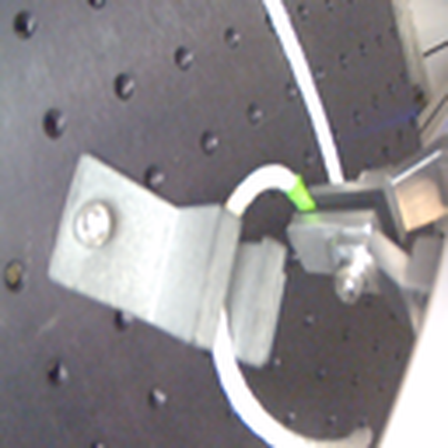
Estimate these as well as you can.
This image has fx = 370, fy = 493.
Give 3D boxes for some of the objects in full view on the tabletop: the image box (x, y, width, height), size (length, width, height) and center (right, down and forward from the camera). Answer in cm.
- metal bracket: [49, 154, 238, 214], [6.0, 2.9, 2.9], [-1.6, 0.9, 10.5] cm

